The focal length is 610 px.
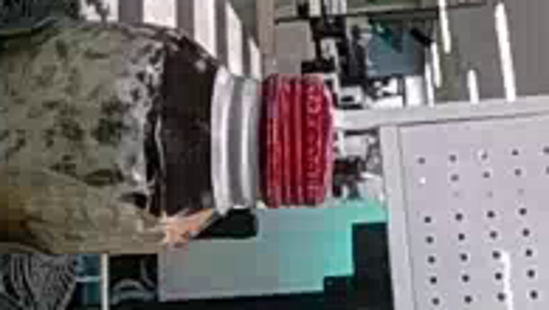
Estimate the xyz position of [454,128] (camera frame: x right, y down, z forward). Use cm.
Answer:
(14.8, -2.2, 49.8)

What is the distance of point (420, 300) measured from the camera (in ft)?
1.572

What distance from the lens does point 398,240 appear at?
489mm

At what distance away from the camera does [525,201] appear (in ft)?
1.568

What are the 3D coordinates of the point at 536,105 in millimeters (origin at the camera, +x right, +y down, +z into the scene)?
(213, -40, 489)

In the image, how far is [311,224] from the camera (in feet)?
7.158

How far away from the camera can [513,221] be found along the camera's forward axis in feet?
1.564

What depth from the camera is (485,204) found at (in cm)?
48.2

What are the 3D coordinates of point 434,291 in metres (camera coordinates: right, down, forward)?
(0.126, 0.107, 0.478)

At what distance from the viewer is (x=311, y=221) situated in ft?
7.162

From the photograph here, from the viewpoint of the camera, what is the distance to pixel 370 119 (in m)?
0.507

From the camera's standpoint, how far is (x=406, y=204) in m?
0.493
